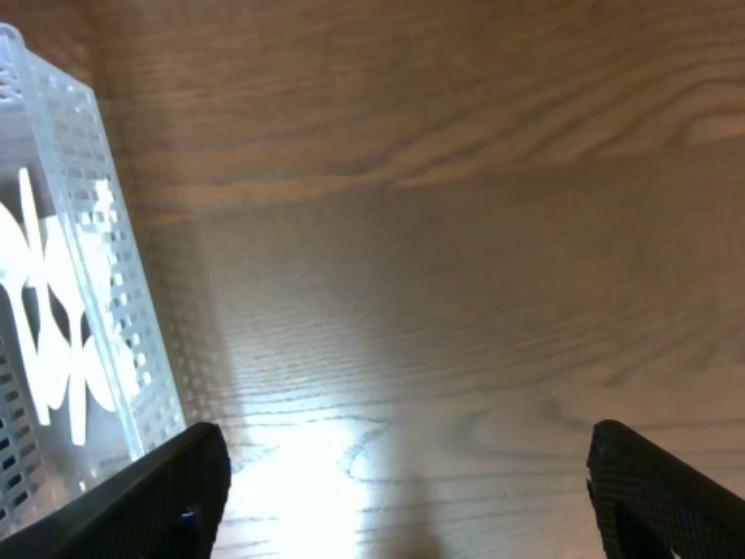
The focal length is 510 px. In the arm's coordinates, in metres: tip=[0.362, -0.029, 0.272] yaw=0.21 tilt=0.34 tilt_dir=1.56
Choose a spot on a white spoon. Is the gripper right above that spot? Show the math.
White spoon: pixel (2, 246)
Spot straight below the gripper: (371, 286)
Offset right in the image ≈ -0.252 m
Offset up in the image ≈ 0.030 m
Image right, in the arm's axes = (cos(yaw), sin(yaw)) = (cos(0.21), sin(0.21)) = (0.978, 0.208)
Image up, in the arm's axes = (-sin(yaw), cos(yaw)) = (-0.208, 0.978)
Move = offset right * image right + offset up * image up = -0.252 * (0.978, 0.208) + 0.030 * (-0.208, 0.978) = (-0.253, -0.023) m
Target = tip + move = (0.362, -0.029) + (-0.253, -0.023) = (0.109, -0.052) m
Distance to move = sqrt((-0.253)^2 + (-0.023)^2) = 0.254 m
Lined up (within 0.02 m)? 0.254 >= 0.02, so no
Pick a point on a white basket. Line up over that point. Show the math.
White basket: pixel (2, 114)
Spot straight below the gripper: (371, 286)
Offset right in the image ≈ -0.252 m
Offset up in the image ≈ 0.119 m
Image right, in the arm's axes = (cos(yaw), sin(yaw)) = (cos(0.21), sin(0.21)) = (0.978, 0.208)
Image up, in the arm's axes = (-sin(yaw), cos(yaw)) = (-0.208, 0.978)
Move = offset right * image right + offset up * image up = -0.252 * (0.978, 0.208) + 0.119 * (-0.208, 0.978) = (-0.271, 0.064) m
Target = tip + move = (0.362, -0.029) + (-0.271, 0.064) = (0.091, 0.035) m
Distance to move = sqrt((-0.271)^2 + 0.064^2) = 0.278 m
Lined up to begin with (within 0.02 m)? 0.278 >= 0.02, so no
